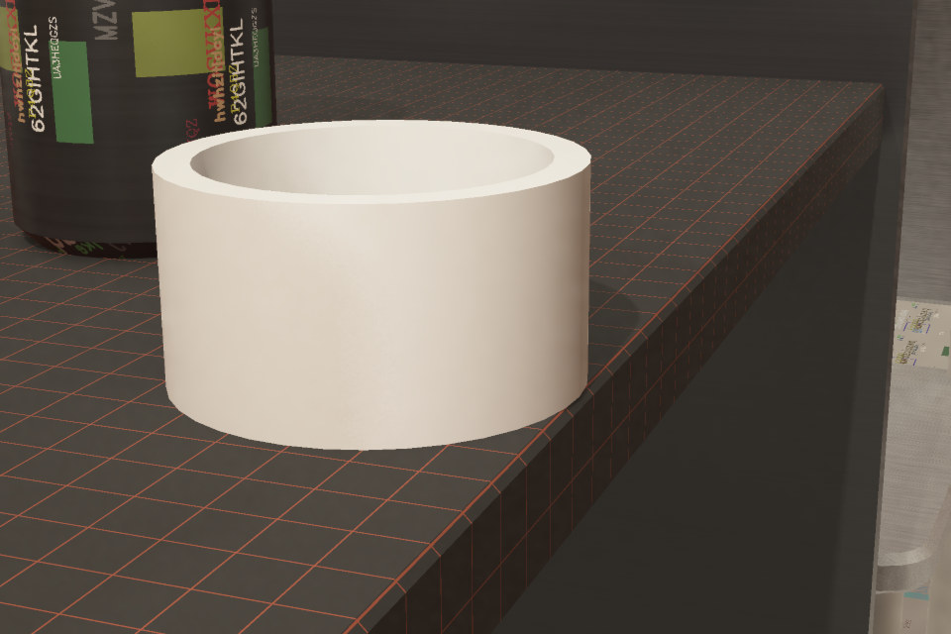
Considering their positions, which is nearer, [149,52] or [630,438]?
[630,438]

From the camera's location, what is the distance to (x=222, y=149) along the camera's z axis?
35.4 centimetres

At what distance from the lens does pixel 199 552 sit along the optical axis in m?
0.264

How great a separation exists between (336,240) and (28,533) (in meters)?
0.075

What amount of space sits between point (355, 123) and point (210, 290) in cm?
8.1

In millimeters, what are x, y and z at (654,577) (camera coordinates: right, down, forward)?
(97, 140, 870)

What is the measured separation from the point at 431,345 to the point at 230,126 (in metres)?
0.165

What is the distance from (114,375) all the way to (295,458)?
66mm

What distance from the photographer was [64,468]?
0.984ft

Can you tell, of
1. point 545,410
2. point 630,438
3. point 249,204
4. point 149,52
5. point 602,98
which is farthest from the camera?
point 602,98

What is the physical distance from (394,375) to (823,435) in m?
0.546

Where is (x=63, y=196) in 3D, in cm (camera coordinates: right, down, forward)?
(-11.3, -3.3, 44.1)

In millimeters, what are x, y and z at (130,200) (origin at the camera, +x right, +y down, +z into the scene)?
(-94, -32, 438)

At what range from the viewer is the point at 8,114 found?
1.478 ft

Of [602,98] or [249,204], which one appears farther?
[602,98]

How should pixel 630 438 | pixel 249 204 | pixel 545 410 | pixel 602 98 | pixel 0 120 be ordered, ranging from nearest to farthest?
1. pixel 249 204
2. pixel 545 410
3. pixel 630 438
4. pixel 0 120
5. pixel 602 98

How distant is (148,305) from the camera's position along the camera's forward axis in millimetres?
404

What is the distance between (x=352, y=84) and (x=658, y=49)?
6.00 inches

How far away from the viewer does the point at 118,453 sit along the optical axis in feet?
1.007

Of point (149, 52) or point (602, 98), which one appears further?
point (602, 98)

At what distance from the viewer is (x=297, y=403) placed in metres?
0.307

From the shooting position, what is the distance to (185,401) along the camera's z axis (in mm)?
326

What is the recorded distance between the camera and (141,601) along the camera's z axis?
24.7 centimetres
